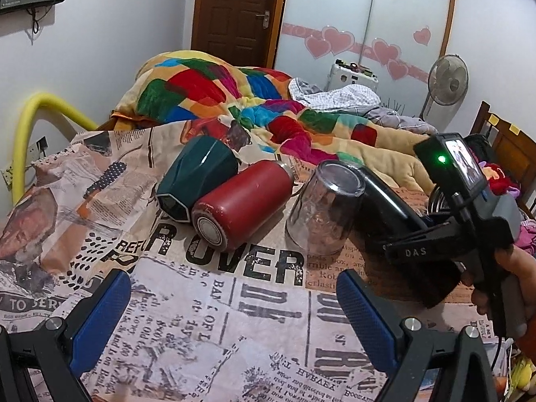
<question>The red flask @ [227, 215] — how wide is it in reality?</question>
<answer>around 5.7 centimeters</answer>
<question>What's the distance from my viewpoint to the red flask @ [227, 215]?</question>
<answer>around 21.9 centimeters</answer>
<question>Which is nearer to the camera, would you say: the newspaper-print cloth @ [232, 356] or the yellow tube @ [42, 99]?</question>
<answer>the newspaper-print cloth</answer>
